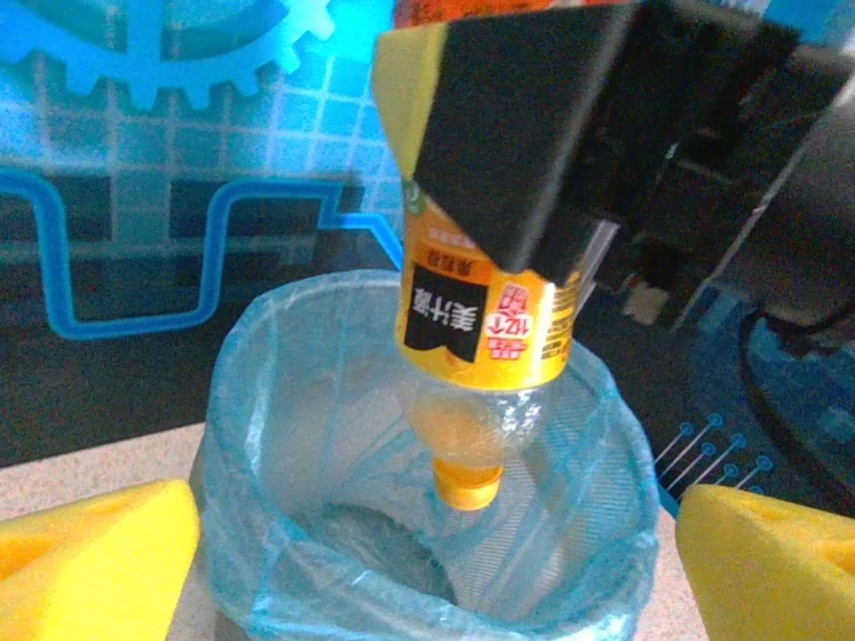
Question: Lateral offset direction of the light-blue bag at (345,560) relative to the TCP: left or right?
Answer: Left.

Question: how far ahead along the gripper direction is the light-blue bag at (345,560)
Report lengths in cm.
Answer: 7.1 cm.

